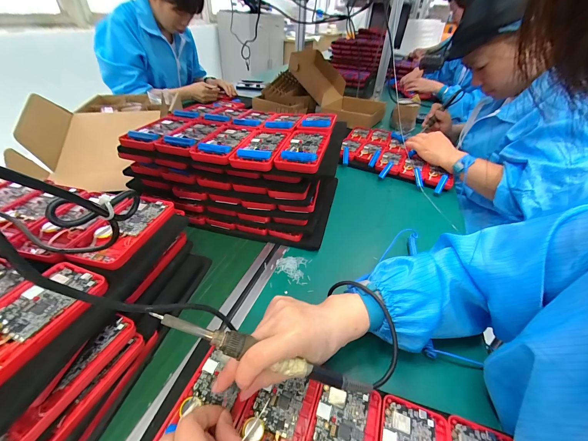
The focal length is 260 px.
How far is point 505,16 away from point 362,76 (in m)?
1.112

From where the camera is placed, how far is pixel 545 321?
224 mm

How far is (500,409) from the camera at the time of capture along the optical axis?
0.877 ft

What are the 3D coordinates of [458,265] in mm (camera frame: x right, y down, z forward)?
(200, 54, 312)

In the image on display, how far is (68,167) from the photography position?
2.037 ft

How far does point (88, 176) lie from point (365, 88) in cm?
140.4

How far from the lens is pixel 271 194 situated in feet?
1.340

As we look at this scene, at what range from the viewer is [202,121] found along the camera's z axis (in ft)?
1.603

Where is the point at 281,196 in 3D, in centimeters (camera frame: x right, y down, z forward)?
(-2.0, -3.8, 40.4)

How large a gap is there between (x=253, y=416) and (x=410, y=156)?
0.717 meters

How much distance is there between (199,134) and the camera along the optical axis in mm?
447

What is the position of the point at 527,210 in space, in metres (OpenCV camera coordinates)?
(0.480, -0.020, 0.530)

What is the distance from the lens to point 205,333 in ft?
0.708

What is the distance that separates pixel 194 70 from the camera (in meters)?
1.326

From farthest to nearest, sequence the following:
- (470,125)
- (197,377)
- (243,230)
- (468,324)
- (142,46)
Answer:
(142,46) > (470,125) > (243,230) > (468,324) > (197,377)

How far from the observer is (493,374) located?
0.869 ft

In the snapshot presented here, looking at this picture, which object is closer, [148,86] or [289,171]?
[289,171]

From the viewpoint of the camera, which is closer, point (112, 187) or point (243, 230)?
point (243, 230)

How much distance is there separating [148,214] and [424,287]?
356 mm

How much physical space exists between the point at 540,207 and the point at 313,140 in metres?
0.489

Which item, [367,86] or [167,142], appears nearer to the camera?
[167,142]

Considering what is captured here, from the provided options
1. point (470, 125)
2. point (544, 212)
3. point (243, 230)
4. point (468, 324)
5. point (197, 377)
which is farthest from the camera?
point (470, 125)

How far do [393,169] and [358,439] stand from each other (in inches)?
23.14
